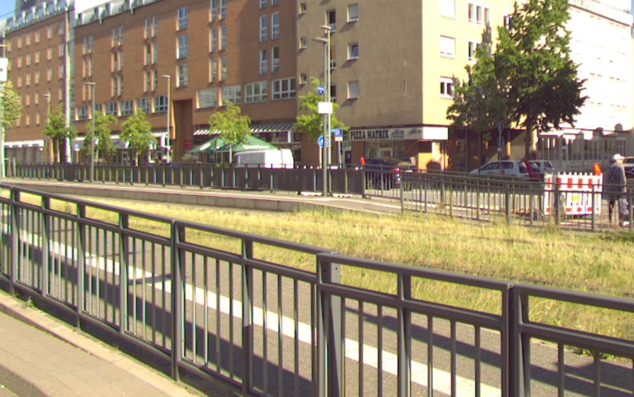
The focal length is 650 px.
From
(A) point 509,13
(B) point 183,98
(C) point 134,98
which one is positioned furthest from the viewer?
(C) point 134,98

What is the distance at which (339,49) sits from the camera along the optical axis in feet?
156

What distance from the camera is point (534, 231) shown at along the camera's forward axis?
12.0 meters

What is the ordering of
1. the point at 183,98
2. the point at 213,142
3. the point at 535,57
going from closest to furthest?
the point at 535,57, the point at 213,142, the point at 183,98

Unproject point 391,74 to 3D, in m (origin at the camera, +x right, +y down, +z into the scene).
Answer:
(5.05, -8.21, 43.90)

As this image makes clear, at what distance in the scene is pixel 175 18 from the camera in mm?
66505

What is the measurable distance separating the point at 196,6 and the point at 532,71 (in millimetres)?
35874

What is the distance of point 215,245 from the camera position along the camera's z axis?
11.4m

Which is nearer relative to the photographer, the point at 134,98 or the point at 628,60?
the point at 628,60

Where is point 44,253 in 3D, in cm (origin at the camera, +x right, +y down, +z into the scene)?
(-324, 62, 846)

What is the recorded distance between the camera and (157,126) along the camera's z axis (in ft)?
229

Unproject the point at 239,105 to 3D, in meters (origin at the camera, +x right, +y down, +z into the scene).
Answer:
(-6.69, -8.01, 58.44)

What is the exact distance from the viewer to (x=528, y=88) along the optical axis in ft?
142

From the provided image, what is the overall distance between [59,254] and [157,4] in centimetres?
6515

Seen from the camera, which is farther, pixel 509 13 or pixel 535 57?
pixel 509 13

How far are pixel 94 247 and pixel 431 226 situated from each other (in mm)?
6812

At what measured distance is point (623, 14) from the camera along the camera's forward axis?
64202 mm

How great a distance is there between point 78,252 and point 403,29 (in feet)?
122

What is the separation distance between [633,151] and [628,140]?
125 centimetres

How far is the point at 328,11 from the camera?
48359mm

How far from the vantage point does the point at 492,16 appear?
46953 mm

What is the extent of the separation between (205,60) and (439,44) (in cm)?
2710

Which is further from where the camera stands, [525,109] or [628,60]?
[628,60]
